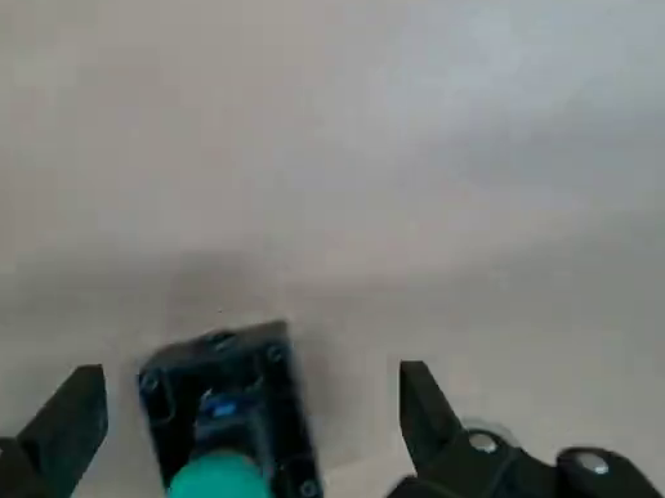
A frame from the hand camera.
Q1. Find the green button and give the pixel.
A1. (217,474)

